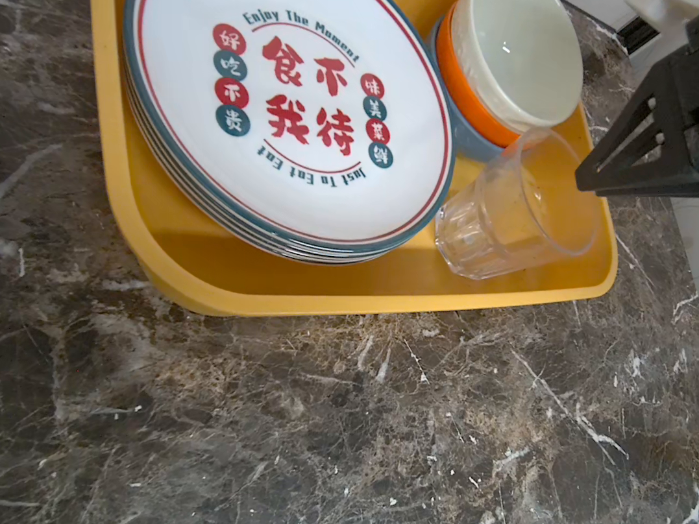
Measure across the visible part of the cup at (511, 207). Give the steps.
Actual size ≈ 7.4 cm
Edge pixels: (482, 171), (555, 261)
Apparent size = √((555 - 482)² + (261 - 171)²) = 116 px
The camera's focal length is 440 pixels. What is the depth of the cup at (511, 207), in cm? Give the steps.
Distance = focal length · actual size / apparent size = 440 · 7.4 / 116 = 28.1 cm
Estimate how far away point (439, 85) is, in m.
0.310
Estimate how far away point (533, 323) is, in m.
0.389
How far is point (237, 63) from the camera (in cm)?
25.0
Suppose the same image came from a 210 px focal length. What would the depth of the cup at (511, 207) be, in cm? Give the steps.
Distance = focal length · actual size / apparent size = 210 · 7.4 / 116 = 13.4 cm
